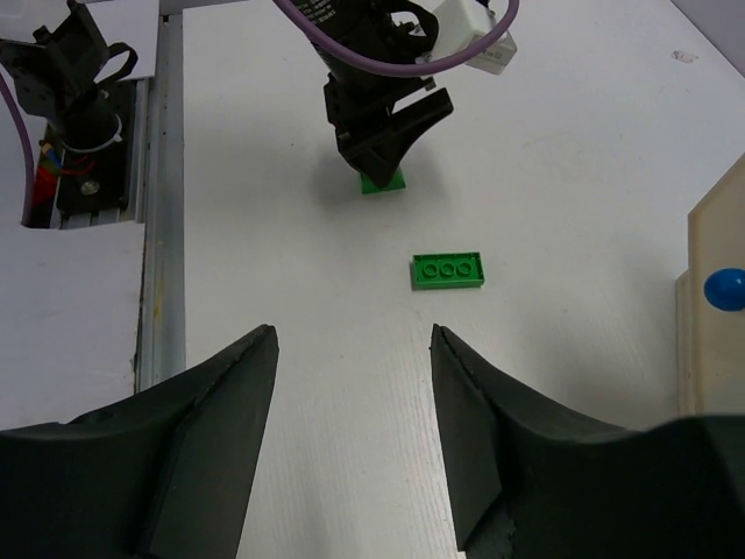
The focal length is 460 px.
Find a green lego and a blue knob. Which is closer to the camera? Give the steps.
Green lego: pixel (435, 270), depth ~ 42.8 cm
Blue knob: pixel (725, 284), depth ~ 19.5 cm
Comparison: 19.5 < 42.8
Answer: blue knob
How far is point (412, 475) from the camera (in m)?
0.348
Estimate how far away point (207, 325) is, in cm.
41.2
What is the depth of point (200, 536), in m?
0.086
